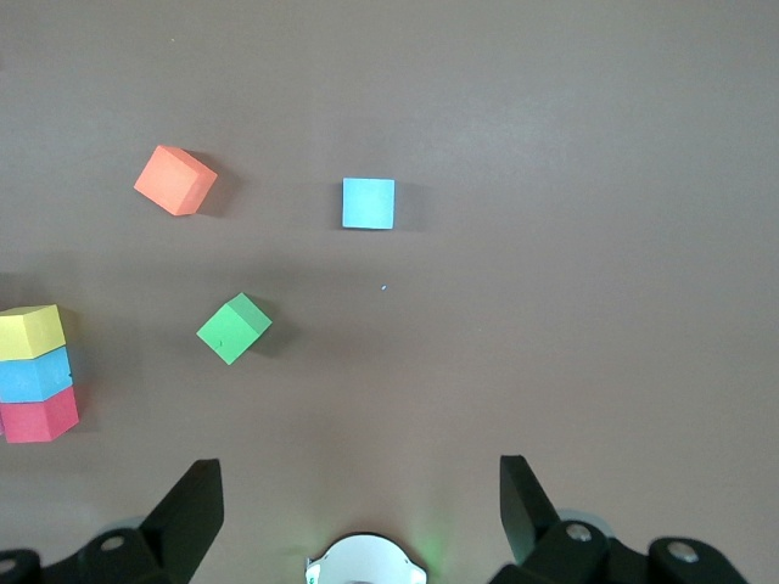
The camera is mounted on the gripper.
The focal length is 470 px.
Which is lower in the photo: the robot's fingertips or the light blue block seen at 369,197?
the robot's fingertips
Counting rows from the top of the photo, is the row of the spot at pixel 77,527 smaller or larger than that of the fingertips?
larger
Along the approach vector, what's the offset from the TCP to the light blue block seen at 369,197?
roughly 16.5 inches
